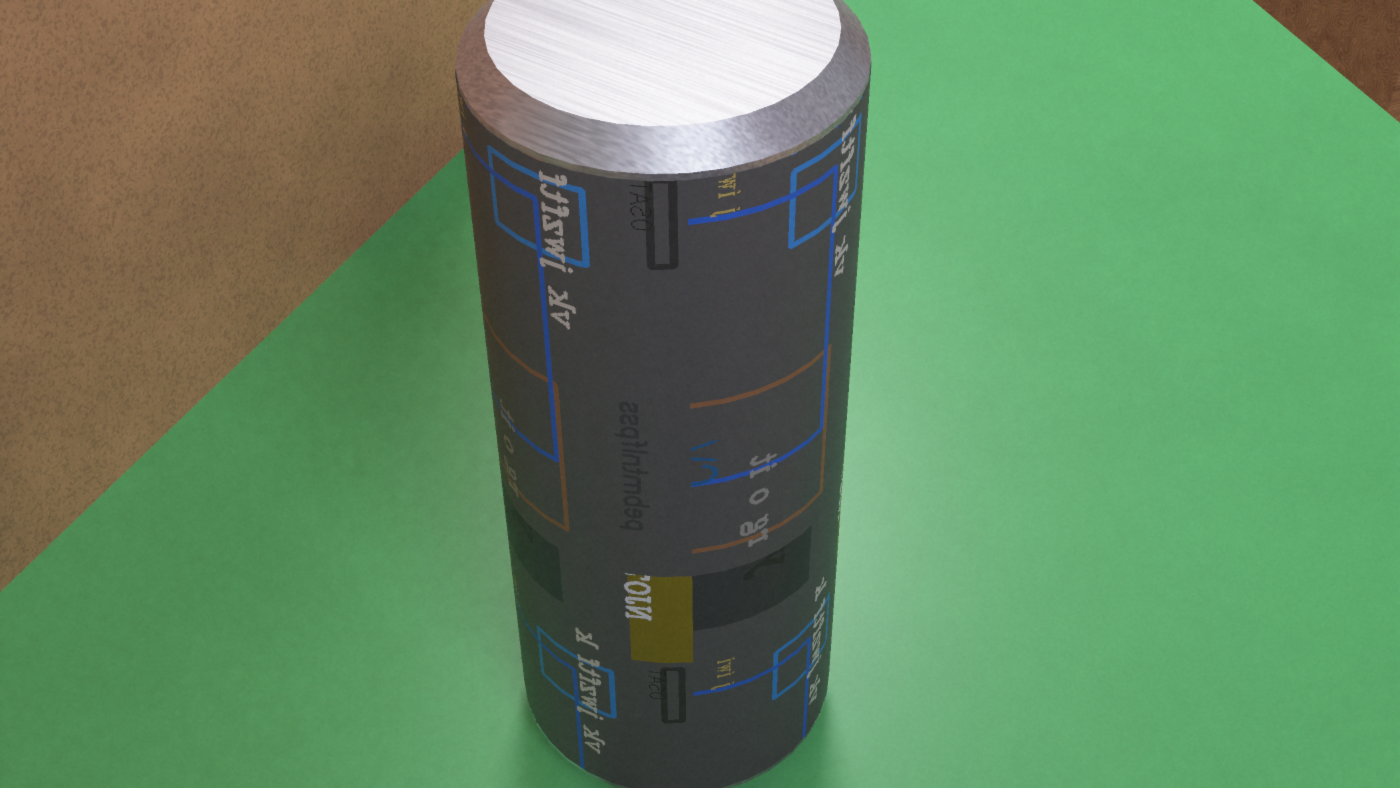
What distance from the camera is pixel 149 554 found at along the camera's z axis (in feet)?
1.132

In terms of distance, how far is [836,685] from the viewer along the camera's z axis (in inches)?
12.66

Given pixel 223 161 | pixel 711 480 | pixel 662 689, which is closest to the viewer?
pixel 711 480

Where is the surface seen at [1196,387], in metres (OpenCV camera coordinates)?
(0.103, -0.001, 0.377)

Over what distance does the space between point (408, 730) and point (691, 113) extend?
0.143 m

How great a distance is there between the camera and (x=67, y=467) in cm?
34.5

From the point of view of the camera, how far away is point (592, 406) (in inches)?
9.53

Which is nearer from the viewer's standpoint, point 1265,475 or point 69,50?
point 69,50

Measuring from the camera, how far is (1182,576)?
0.340m

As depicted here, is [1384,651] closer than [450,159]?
Yes

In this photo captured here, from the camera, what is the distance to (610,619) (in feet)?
0.891

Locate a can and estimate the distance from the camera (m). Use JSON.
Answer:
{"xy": [669, 362], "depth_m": 0.234}

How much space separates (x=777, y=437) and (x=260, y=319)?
173 millimetres

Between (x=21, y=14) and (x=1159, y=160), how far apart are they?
260mm

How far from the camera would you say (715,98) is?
0.218m

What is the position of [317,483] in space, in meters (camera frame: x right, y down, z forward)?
(-0.075, 0.018, 0.358)

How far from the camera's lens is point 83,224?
0.327 metres

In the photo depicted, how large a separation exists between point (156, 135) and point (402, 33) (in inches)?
3.10
